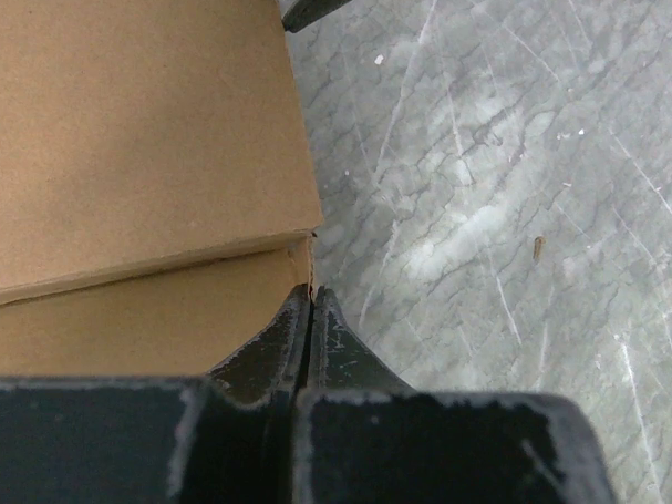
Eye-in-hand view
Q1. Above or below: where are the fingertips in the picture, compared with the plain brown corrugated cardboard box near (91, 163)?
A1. Below.

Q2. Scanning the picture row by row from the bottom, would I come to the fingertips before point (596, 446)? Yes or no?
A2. No.

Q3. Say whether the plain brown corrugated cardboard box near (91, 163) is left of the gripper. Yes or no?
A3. Yes.

